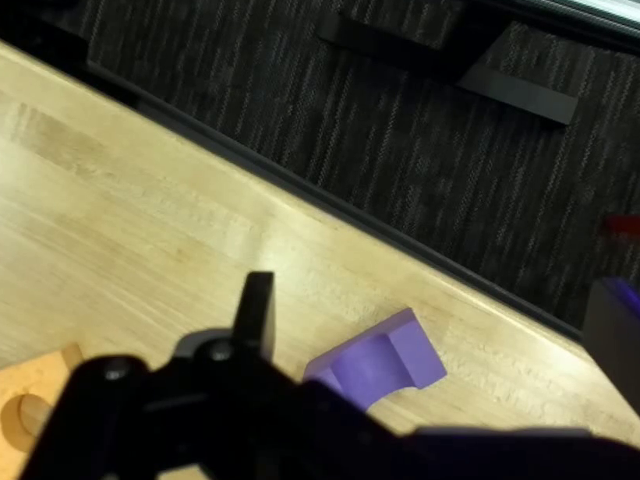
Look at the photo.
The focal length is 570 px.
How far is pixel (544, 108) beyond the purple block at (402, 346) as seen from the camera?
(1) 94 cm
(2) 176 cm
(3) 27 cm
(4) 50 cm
(1)
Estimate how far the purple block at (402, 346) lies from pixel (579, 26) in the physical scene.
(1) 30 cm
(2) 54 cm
(1)
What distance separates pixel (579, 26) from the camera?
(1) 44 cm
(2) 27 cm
(1)
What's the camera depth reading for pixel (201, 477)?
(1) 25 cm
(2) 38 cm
(2)
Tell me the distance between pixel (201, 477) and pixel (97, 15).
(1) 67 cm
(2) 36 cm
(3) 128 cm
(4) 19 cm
(3)
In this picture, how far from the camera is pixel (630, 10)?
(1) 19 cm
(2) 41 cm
(2)
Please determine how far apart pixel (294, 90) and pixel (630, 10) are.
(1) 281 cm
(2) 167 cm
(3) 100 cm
(3)
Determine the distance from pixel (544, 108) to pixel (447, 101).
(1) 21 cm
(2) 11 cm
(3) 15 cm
(1)
